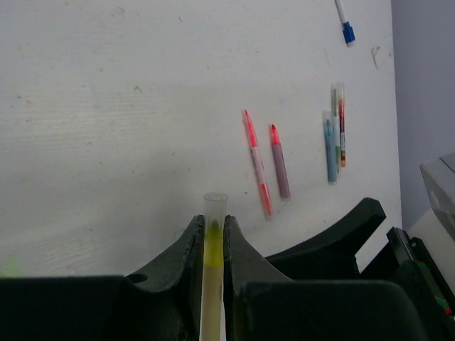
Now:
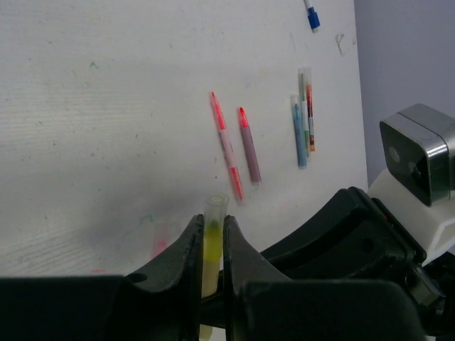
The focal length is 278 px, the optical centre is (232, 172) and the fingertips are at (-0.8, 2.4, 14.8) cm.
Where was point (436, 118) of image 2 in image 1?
out of view
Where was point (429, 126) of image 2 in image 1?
out of view
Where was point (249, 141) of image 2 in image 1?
[279, 157]
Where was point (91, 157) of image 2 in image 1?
[132, 174]
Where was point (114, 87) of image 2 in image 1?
[154, 108]
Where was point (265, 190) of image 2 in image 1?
[294, 205]
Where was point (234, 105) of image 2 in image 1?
[266, 122]
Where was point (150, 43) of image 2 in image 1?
[189, 66]
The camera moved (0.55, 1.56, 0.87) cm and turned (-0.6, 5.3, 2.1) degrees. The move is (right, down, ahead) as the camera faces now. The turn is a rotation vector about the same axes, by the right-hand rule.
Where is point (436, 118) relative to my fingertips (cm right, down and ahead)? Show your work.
Same point in image 1: out of view, so can't triangulate
Depth by eye ≈ 13.4 cm
Right of the camera ≈ 10.0 cm
Down from the camera ≈ -2.7 cm
From the fingertips = (right, down, depth) − fingertips = (10.0, -2.7, 13.4) − (-0.8, 2.4, 14.8) = (10.8, -5.1, -1.4) cm
Is that point where the fingertips would close? no
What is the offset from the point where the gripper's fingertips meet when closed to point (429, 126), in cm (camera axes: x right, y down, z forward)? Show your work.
Same point in image 1: out of view, so can't triangulate
Depth by eye ≈ 13.2 cm
Right of the camera ≈ 9.5 cm
Down from the camera ≈ -2.3 cm
From the fingertips = (right, down, depth) − fingertips = (9.5, -2.3, 13.2) − (-0.8, 2.4, 14.8) = (10.3, -4.7, -1.6) cm
Is that point where the fingertips would close? no
